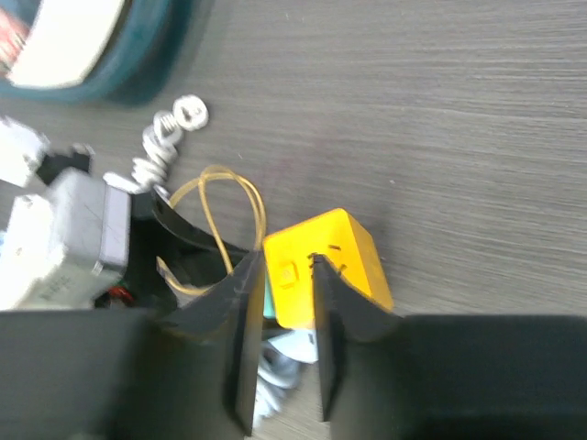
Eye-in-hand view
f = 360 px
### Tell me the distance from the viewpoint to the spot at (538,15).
It's roughly 27.7 centimeters from the lens.

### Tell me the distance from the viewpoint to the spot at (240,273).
It's roughly 11.6 centimeters from the lens.

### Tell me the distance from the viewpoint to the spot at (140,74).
It's roughly 40.6 centimeters from the lens.

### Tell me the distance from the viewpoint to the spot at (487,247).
It's roughly 26.1 centimeters from the lens.

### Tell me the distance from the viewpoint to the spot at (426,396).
It's roughly 3.1 centimeters from the lens.

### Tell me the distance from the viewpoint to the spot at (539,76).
It's roughly 26.9 centimeters from the lens.

